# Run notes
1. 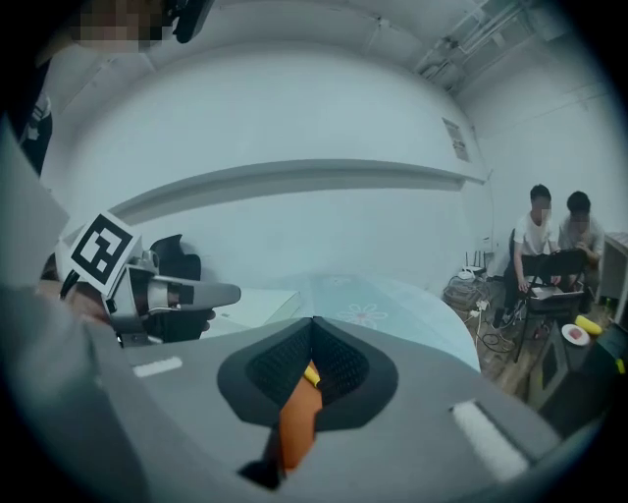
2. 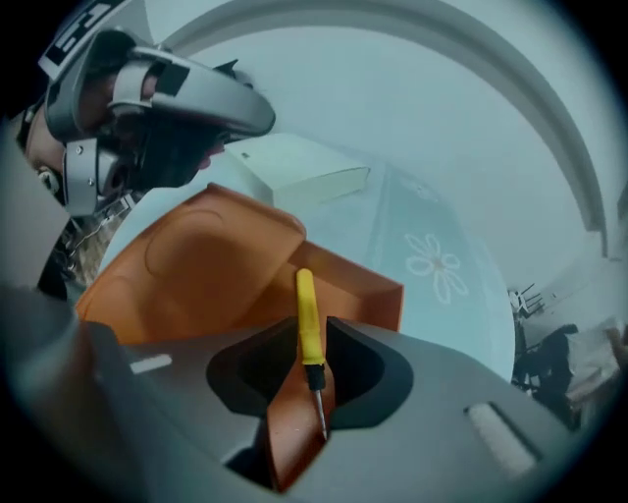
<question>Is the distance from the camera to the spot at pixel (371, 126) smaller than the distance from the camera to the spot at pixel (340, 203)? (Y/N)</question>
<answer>N.</answer>
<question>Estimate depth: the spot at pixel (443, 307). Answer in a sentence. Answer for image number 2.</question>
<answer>The spot at pixel (443, 307) lies at roughly 17.9 cm from the camera.</answer>
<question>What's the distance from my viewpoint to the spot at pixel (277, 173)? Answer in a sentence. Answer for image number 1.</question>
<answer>The spot at pixel (277, 173) has a depth from the camera of 93.8 cm.</answer>
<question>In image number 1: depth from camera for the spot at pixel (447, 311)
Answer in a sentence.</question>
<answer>The spot at pixel (447, 311) appears at a camera distance of 33.3 cm.</answer>
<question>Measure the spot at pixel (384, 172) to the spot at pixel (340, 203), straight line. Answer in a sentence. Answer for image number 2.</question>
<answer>The estimated distance from the spot at pixel (340, 203) to the spot at pixel (384, 172) is 34.0 cm.</answer>
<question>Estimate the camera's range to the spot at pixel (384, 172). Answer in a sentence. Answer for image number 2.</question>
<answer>Along the camera's viewing axis, the spot at pixel (384, 172) is 49.4 cm out.</answer>
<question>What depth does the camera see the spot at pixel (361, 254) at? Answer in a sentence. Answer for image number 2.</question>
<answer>The distance from the camera to the spot at pixel (361, 254) is 22.4 cm.</answer>
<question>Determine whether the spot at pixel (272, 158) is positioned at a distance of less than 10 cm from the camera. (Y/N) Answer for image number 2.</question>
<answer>N.</answer>
